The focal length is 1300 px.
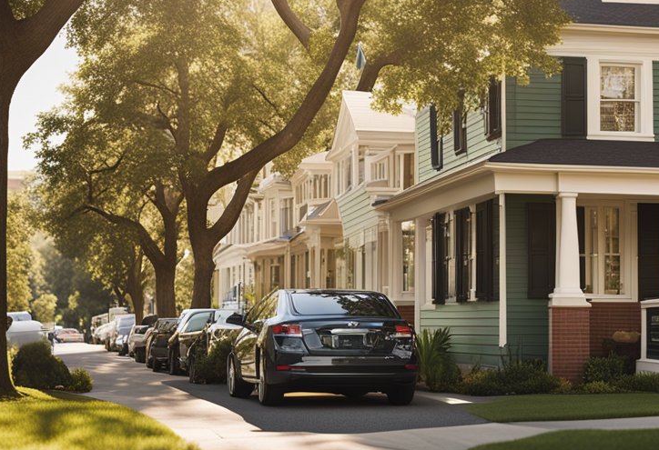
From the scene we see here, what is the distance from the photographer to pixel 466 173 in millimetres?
23968

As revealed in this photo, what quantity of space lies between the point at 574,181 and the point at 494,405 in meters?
6.34

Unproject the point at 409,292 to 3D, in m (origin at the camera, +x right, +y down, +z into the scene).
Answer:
(2.06, 1.74, 33.53)

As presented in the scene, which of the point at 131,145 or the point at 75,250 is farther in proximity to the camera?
the point at 75,250

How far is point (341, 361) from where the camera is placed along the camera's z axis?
730 inches

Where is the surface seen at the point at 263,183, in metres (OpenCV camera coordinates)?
(-3.26, -2.08, 64.51)

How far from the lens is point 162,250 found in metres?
68.4

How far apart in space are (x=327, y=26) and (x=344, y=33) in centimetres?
2016

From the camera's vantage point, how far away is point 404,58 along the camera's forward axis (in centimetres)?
2738

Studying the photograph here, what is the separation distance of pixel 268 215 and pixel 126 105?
22.6m

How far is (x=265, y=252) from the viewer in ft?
187

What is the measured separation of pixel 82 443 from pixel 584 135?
56.8 ft

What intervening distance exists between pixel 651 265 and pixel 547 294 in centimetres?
241

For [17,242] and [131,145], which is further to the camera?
[17,242]

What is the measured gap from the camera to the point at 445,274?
95.9 ft

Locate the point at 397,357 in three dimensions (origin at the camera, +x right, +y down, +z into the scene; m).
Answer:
(0.98, 1.91, 18.70)

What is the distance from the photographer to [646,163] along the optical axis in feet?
79.3

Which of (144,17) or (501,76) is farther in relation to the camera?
(144,17)

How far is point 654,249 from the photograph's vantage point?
2568cm

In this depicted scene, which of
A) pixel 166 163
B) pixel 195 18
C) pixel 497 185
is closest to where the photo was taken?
pixel 497 185

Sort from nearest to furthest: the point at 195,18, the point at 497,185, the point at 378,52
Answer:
the point at 497,185 < the point at 378,52 < the point at 195,18

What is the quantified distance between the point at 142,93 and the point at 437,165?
1468 cm

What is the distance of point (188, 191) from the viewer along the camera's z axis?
4267 cm
